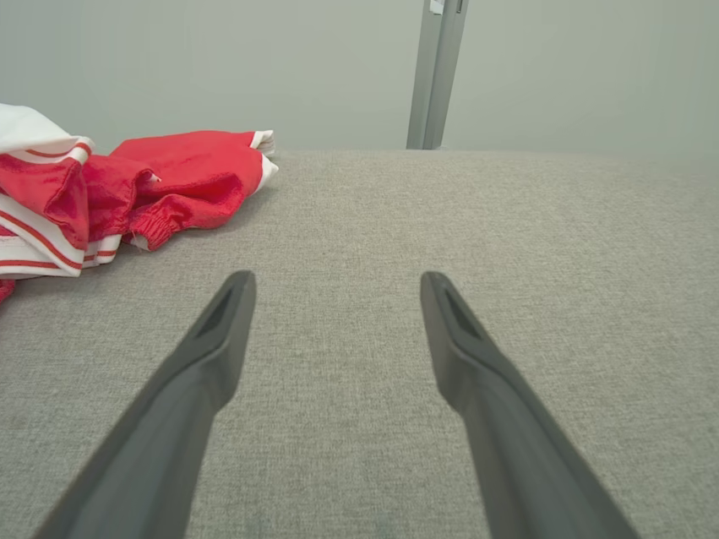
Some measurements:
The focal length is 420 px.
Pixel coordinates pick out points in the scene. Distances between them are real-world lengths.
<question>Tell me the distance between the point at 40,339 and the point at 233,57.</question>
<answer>About 23.1 inches.</answer>
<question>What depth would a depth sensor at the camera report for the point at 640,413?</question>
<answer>About 8.1 inches.</answer>
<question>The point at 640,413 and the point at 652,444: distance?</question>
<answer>About 0.6 inches.</answer>
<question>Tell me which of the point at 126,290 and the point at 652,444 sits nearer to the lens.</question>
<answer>The point at 652,444.</answer>
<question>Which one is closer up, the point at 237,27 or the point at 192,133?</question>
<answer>The point at 192,133.</answer>
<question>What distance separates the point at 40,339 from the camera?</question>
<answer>About 8.3 inches.</answer>
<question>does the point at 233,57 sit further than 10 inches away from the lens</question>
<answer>Yes.</answer>
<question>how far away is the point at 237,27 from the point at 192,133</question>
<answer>About 14.1 inches.</answer>
